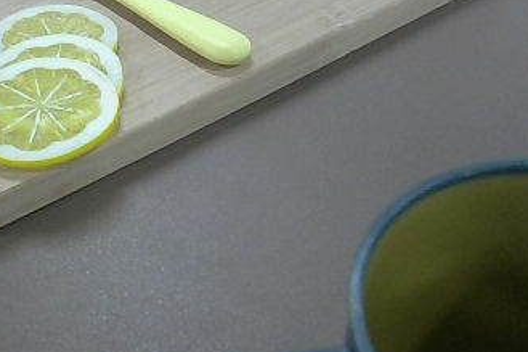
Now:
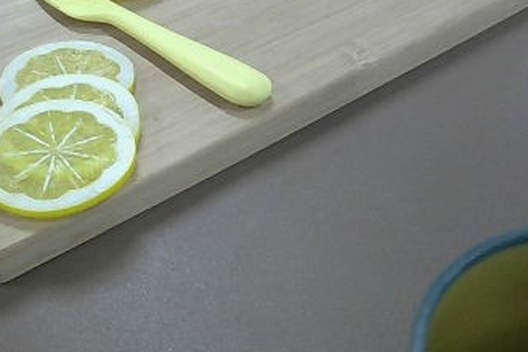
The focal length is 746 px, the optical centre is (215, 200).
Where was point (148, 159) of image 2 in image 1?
[131, 114]
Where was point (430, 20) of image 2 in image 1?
out of view
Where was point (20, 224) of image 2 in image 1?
[7, 174]
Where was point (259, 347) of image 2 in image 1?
[237, 288]
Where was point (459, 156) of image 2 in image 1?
[432, 113]
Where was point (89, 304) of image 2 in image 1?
[74, 250]
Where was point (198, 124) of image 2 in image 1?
[179, 82]
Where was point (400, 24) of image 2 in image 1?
out of view
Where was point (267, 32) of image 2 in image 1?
out of view
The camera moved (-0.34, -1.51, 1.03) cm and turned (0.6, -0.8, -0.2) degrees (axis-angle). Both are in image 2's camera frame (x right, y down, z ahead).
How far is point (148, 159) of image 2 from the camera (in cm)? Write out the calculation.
Match in image 1: (131, 114)
Lens distortion: small
Corrected for the turn = (131, 114) rotated by (-0.6, 0.8, 0.2) degrees = (142, 122)
Shift in y = 122 - 159 = -37 px
Pixels from centre = 122 - 200 = -78 px
Depth = (focal length × move down - pixels from centre × move ahead) / shift = (746 × (-1.51) - (-78) × 1.03) / (-37) = (-1126.46 - (-80.34)) / (-37) = -1046.12 / (-37) = 28.3 cm
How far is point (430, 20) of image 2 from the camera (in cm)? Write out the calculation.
Match in image 1: out of view, so can't triangulate
Depth ≈ 35.6 cm
